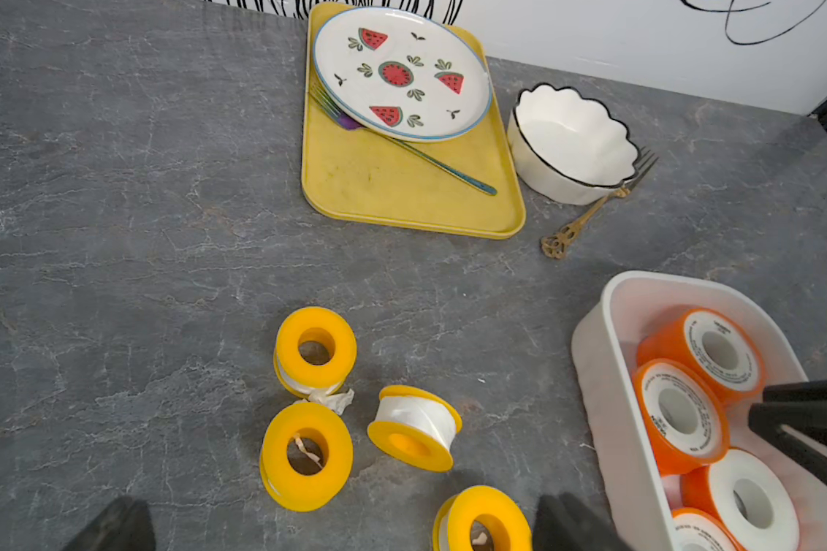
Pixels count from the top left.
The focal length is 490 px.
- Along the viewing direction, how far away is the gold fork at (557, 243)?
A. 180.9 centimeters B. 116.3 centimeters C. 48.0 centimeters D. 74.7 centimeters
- C.
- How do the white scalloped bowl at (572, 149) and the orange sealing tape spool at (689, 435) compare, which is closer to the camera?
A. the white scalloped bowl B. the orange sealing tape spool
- B.
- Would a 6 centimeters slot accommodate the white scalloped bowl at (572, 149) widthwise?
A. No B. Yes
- A.
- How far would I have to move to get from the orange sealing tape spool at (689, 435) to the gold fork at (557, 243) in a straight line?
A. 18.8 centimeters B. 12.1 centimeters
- A.
